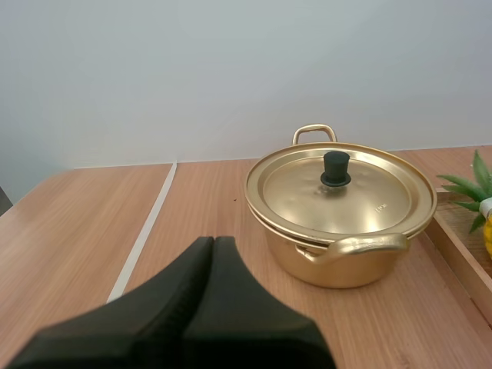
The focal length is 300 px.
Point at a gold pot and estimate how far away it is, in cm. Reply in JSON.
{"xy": [340, 207], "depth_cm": 24.9}
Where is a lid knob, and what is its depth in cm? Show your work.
Position in the image: (335, 176)
Edges: (335, 151), (335, 186)
Size in the image = 186 - 151 = 35 px
Actual size ≈ 3.2 cm
Depth = focal length · actual size / size in the image = 300 · 3.2 / 35 = 27.4 cm
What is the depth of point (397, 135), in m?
0.47
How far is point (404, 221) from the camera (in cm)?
23.1
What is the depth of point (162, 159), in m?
0.50
